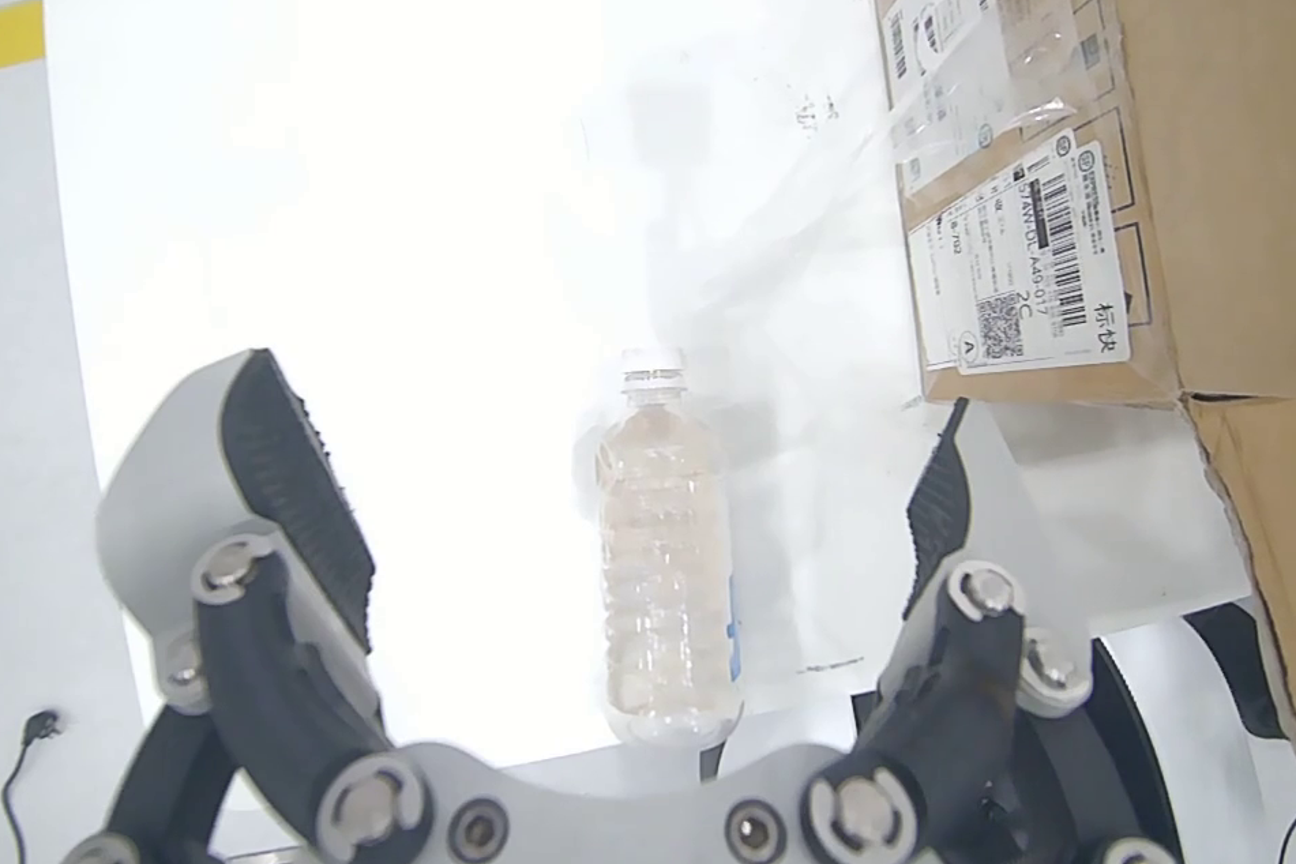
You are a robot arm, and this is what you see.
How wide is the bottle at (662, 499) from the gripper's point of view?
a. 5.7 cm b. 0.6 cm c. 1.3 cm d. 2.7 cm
a
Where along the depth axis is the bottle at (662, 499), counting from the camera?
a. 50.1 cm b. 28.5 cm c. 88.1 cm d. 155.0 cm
b
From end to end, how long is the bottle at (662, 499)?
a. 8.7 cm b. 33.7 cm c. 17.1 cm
c
